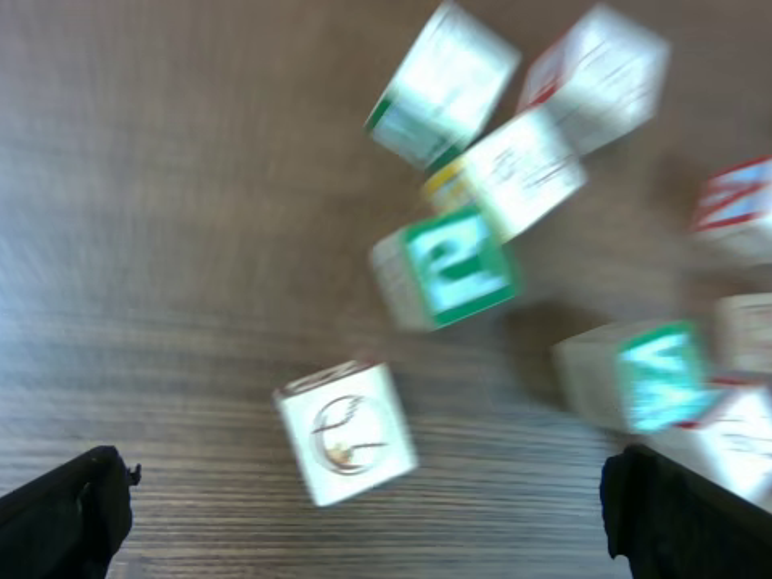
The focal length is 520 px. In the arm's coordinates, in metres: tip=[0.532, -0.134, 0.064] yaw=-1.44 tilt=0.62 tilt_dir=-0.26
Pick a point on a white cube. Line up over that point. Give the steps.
White cube: pixel (338, 404)
Going straight down, the gripper lands at: (327, 437)
Gap right in the picture ≈ 0.002 m
Gap up in the picture ≈ 0.009 m
Picture right, in the arm's axes = (cos(yaw), sin(yaw)) = (cos(-1.44), sin(-1.44)) = (0.130, -0.991)
Picture up, in the arm's axes = (-sin(yaw), cos(yaw)) = (0.991, 0.130)
Move = gap right × picture right + gap up × picture up = 0.002 × (0.130, -0.991) + 0.009 × (0.991, 0.130) = (0.009, -0.001) m
Target = tip + move = (0.532, -0.134) + (0.009, -0.001) = (0.541, -0.135) m
Length of the move = √(0.009² + (-0.001)²) = 0.009 m
Lined up before moving (within 0.02 m)? 0.009 < 0.02, so yes
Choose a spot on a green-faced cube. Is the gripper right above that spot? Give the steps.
Green-faced cube: pixel (443, 264)
Going straight down, the gripper lands at: (327, 437)
Gap right in the picture ≈ 0.031 m
Gap up in the picture ≈ 0.047 m
Picture right, in the arm's axes = (cos(yaw), sin(yaw)) = (cos(-1.44), sin(-1.44)) = (0.130, -0.991)
Picture up, in the arm's axes = (-sin(yaw), cos(yaw)) = (0.991, 0.130)
Move = gap right × picture right + gap up × picture up = 0.031 × (0.130, -0.991) + 0.047 × (0.991, 0.130) = (0.051, -0.025) m
Target = tip + move = (0.532, -0.134) + (0.051, -0.025) = (0.583, -0.159) m
Length of the move = √(0.051² + (-0.025)²) = 0.057 m
Lined up (within 0.02 m)? 0.057 ≥ 0.02, so no
